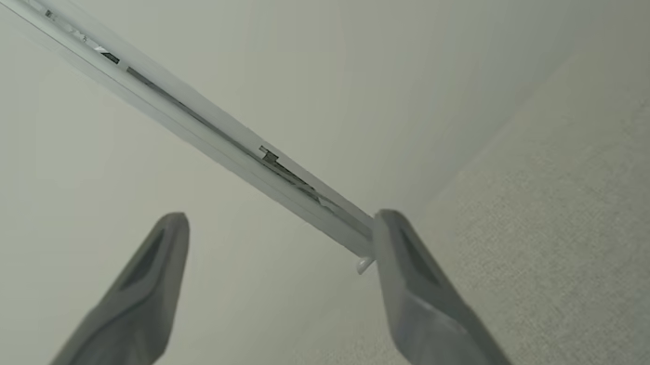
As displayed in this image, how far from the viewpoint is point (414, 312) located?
8.4 cm

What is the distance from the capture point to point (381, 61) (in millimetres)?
627

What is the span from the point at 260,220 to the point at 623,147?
1.614ft

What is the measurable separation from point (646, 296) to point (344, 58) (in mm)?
457

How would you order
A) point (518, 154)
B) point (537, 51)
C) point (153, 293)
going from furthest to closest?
point (537, 51), point (518, 154), point (153, 293)

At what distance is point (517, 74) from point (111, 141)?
0.578 metres

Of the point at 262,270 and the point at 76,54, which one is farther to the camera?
the point at 262,270

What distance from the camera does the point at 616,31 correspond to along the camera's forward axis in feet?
1.359

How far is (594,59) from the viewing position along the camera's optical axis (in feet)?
1.348

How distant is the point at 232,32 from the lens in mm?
580

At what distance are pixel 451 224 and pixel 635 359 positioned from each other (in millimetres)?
209

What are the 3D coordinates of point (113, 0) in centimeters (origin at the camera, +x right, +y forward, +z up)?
(-26.6, 54.1, 22.9)

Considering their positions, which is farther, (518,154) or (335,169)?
(335,169)

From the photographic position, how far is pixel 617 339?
238 millimetres

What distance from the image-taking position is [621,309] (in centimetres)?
24.5

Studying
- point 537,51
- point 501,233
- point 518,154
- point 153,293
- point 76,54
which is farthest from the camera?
point 537,51

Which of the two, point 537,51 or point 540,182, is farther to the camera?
point 537,51

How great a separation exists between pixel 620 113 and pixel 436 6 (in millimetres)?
329

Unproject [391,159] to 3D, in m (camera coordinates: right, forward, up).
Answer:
(0.094, 0.692, 0.034)

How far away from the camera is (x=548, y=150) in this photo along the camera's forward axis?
0.380 meters

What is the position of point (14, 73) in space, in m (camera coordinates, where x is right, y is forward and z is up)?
(-0.411, 0.559, 0.142)

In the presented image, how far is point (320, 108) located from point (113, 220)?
35.3 centimetres

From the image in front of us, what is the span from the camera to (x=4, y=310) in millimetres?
727
